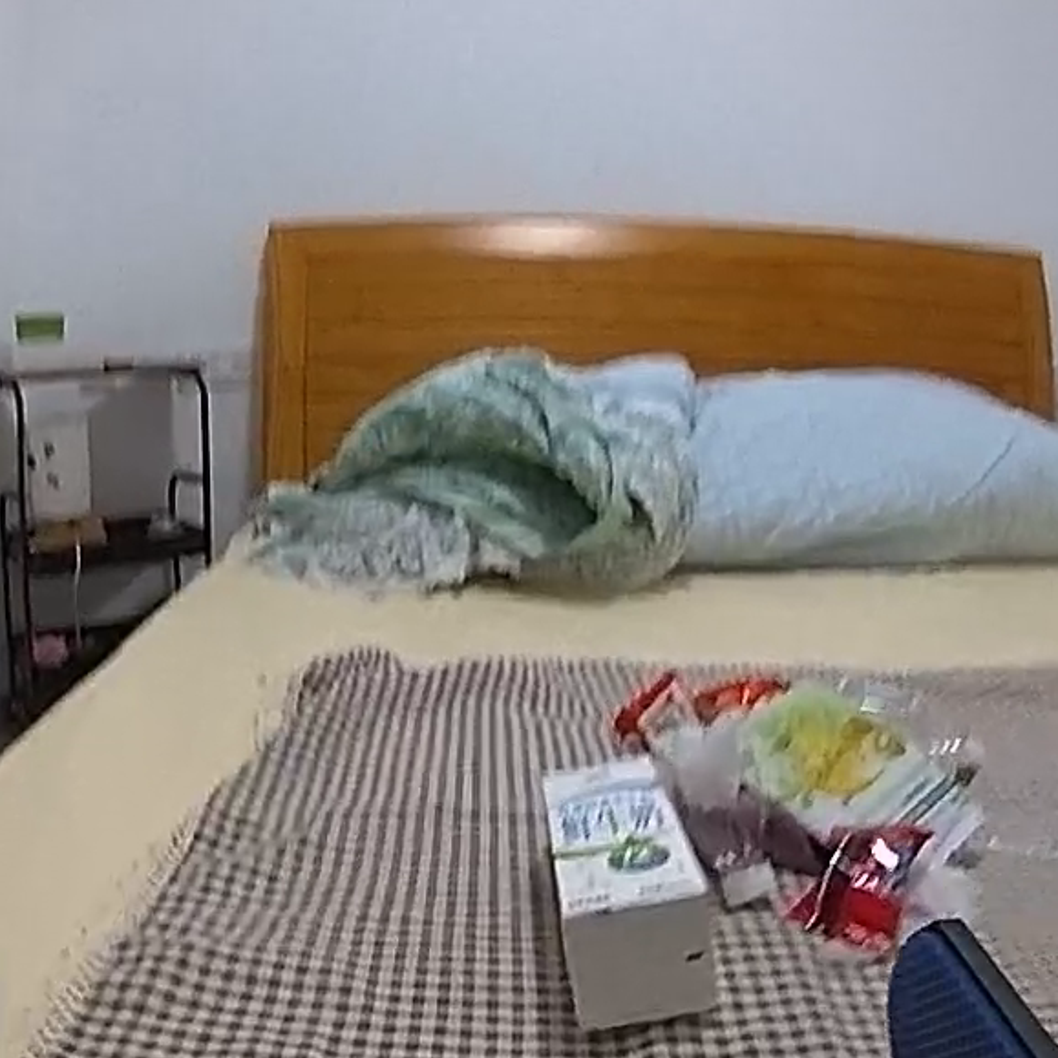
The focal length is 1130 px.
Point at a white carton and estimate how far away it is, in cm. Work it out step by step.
Pixel: (625, 890)
Edges: (550, 907), (711, 876)
Apparent size = sqrt((711 - 550)^2 + (907 - 876)^2) = 164 px
Real size: about 7.8 cm
Depth = focal length * real size / apparent size = 1130 * 7.8 / 164 = 53.7 cm
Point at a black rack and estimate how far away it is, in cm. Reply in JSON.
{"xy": [101, 516], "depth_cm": 215.6}
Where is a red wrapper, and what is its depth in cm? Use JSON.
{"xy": [868, 903], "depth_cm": 58.6}
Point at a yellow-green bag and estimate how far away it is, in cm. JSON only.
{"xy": [841, 762], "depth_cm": 70.1}
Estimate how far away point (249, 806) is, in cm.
79.1
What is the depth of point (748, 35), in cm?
214.0
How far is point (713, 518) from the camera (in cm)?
162.5
